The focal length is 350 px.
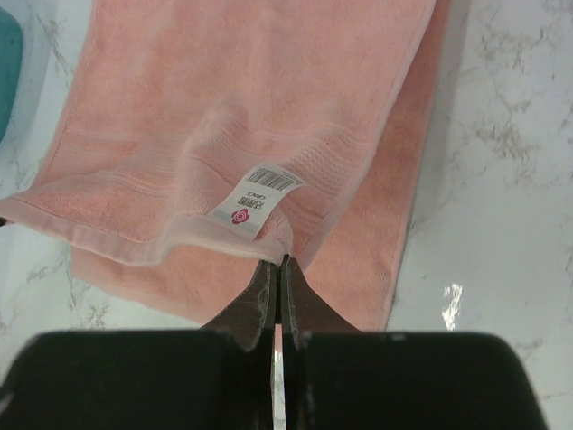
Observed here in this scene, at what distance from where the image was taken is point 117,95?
0.358m

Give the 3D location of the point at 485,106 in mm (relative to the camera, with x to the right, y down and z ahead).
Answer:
(146, -80, 257)

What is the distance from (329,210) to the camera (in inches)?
8.70

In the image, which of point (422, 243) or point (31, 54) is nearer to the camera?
point (422, 243)

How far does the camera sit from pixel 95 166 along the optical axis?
1.083 feet

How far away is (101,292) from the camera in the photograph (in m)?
0.384

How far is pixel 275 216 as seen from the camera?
170mm

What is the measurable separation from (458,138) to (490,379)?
26.6 cm

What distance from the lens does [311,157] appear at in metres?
0.238

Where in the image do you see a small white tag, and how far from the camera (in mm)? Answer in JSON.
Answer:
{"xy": [258, 199], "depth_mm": 179}

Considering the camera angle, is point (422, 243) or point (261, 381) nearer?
point (261, 381)

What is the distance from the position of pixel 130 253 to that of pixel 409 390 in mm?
264

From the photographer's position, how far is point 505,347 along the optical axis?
3.4 centimetres

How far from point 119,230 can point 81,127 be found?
15.5cm

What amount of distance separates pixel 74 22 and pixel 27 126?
0.477 ft

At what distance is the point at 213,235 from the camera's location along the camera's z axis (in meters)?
0.169

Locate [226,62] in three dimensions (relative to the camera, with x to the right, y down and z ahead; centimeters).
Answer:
(-5.5, -13.9, 32.2)

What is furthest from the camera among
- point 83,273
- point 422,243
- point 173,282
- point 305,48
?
point 83,273
